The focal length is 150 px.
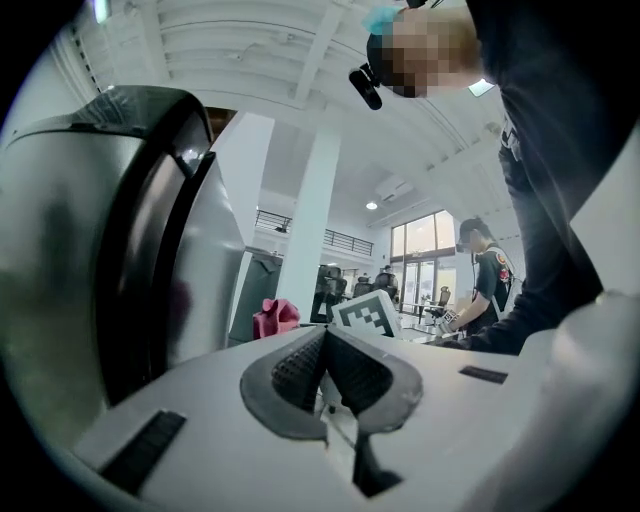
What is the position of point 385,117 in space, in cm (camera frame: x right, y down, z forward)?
(67.9, -147.8, 126.3)

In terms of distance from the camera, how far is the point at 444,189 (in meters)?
1.930

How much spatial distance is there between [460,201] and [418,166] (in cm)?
126.1

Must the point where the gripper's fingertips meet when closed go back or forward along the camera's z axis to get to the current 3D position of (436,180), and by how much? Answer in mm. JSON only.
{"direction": "forward", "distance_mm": 1616}

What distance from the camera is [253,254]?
4.133 feet

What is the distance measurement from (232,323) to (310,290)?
2.510 ft

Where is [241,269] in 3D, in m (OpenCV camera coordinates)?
(-0.706, 0.152, 1.205)

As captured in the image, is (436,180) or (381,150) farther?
(436,180)

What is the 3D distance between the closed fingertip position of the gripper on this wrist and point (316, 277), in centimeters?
85.5

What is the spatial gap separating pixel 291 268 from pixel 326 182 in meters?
0.681

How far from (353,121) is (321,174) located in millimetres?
926

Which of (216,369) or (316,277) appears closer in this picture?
(216,369)

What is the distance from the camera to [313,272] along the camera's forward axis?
0.951 meters

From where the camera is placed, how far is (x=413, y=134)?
136.1 centimetres

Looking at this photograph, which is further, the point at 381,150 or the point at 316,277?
the point at 381,150

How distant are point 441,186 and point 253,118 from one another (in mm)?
2798

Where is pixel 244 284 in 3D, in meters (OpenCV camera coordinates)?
(-0.669, 0.277, 1.181)

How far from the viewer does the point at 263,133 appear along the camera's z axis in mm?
2029

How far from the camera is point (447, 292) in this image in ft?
11.015

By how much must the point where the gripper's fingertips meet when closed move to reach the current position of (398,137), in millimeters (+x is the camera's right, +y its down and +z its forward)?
(899, -1442, 1353)

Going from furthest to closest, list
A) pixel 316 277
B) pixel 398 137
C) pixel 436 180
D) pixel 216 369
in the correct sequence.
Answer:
pixel 436 180 → pixel 398 137 → pixel 316 277 → pixel 216 369

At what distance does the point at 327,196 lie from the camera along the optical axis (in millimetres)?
1062

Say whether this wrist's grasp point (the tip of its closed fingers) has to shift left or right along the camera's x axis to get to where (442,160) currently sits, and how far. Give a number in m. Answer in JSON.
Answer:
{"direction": "right", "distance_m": 1.613}

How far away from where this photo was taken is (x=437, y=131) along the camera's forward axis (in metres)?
1.199

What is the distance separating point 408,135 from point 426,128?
231 mm

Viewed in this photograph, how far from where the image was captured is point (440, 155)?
1495 millimetres

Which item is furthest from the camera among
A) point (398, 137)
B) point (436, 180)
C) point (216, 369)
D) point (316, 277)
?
point (436, 180)
